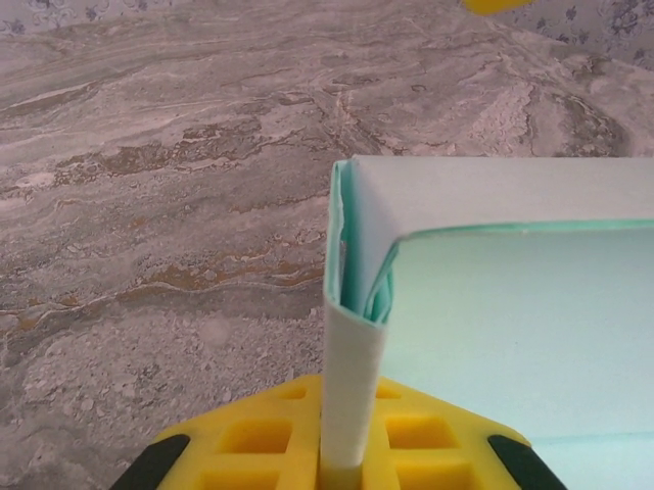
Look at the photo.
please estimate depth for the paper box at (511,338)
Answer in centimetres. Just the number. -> 10.2
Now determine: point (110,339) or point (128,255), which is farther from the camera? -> point (128,255)
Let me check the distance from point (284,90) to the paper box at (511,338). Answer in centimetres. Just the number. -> 25.5
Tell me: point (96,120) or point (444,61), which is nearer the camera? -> point (96,120)
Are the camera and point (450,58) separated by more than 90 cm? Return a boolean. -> False
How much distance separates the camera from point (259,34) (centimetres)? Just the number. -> 36.8
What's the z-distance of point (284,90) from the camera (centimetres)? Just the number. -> 29.9
